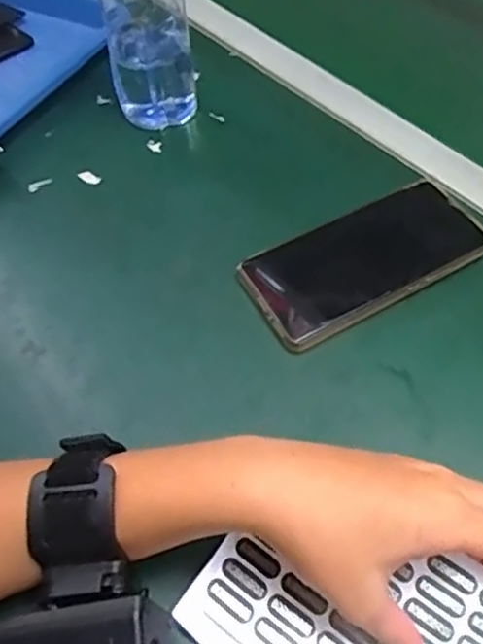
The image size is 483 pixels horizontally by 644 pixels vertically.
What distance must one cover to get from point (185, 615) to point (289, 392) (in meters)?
0.131

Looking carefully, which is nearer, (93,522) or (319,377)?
(93,522)

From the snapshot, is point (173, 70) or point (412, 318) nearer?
point (412, 318)

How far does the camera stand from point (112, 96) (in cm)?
54.3

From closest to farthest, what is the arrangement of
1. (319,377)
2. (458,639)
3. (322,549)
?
1. (322,549)
2. (458,639)
3. (319,377)

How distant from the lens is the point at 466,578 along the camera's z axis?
0.307 m

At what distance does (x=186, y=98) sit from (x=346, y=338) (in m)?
0.261

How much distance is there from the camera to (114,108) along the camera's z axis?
21.04 inches

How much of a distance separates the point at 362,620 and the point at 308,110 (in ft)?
1.199

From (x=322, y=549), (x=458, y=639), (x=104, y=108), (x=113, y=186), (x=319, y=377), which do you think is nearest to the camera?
(x=322, y=549)

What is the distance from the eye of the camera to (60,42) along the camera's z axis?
57.4 cm

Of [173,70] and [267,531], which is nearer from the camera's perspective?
[267,531]

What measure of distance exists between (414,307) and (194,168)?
0.701 ft

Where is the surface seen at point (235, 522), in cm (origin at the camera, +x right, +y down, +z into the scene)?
(-0.2, 8.0, 26.4)

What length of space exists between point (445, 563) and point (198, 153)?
35.3 cm

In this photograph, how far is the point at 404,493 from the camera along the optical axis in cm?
27.0

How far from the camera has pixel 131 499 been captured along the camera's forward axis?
0.274 meters

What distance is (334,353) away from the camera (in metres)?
0.392

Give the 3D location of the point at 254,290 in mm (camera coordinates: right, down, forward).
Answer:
(9, -21, 412)

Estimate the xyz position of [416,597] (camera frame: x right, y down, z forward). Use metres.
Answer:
(0.083, 0.130, 0.309)

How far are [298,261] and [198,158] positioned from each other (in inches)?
5.82

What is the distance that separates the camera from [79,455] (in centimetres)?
28.9

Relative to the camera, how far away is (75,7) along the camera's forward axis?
63.1 cm
